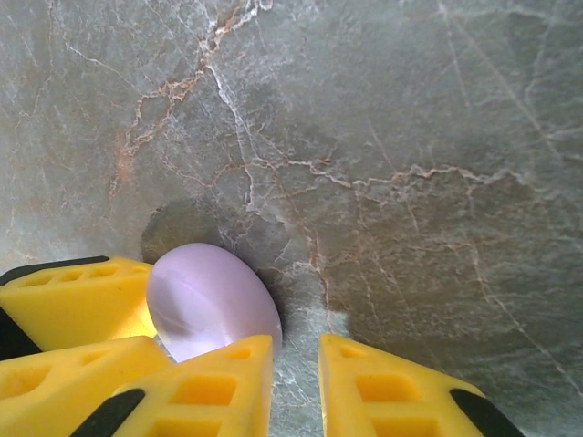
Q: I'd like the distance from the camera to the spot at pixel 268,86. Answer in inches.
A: Close to 3.2in.
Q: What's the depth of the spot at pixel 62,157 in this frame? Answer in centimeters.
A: 16.2cm.
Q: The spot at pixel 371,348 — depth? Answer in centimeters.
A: Around 7.9cm.
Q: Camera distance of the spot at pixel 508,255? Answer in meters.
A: Looks like 0.065m.
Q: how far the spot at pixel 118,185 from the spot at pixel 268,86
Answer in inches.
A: The distance is about 3.5in.
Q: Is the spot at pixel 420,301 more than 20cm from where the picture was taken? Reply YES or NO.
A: NO.
